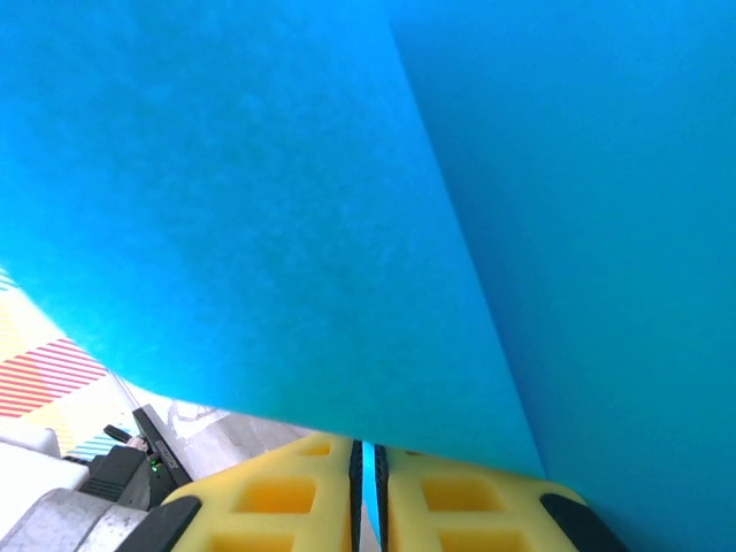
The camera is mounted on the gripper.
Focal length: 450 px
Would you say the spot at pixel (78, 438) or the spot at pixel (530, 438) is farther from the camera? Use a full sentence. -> For the spot at pixel (78, 438) versus the spot at pixel (530, 438), the deeper object is the spot at pixel (78, 438).
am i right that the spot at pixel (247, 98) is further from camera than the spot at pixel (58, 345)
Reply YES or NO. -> NO
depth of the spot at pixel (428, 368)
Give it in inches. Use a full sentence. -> In this image, the depth of the spot at pixel (428, 368) is roughly 2.3 inches.
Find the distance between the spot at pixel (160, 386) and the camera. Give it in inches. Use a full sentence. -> Relative to the camera, the spot at pixel (160, 386) sits at a depth of 2.5 inches.
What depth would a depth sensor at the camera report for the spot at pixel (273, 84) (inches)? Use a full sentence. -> The spot at pixel (273, 84) is at a depth of 1.7 inches.
